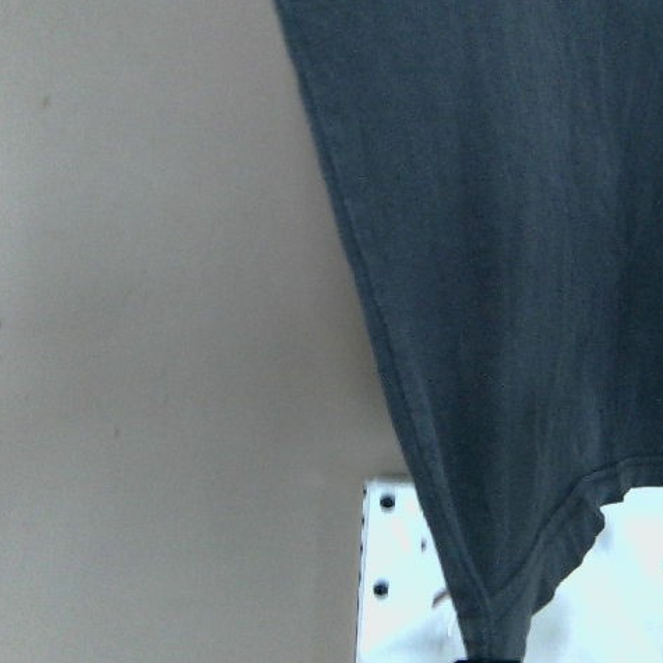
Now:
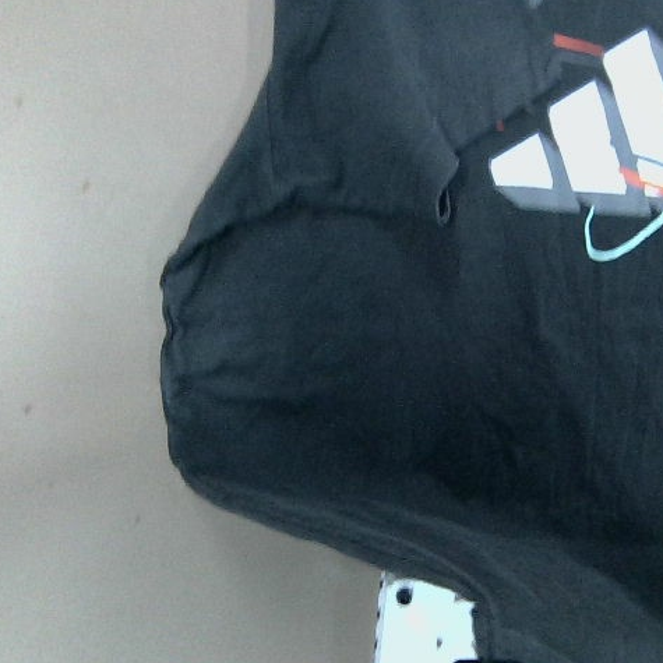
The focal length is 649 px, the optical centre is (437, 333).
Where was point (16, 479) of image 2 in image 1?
out of view
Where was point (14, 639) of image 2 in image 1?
out of view
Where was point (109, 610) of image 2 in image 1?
out of view
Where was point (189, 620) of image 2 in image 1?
out of view
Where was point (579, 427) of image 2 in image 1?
out of view
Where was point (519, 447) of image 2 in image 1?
out of view
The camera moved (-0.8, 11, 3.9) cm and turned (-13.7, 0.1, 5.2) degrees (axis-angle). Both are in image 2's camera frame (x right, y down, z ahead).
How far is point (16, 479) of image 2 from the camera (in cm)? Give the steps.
Same point in image 1: out of view, so can't triangulate
Depth by eye ≈ 31.7 cm
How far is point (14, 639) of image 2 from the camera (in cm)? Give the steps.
Same point in image 1: out of view, so can't triangulate
Depth by eye ≈ 31.9 cm
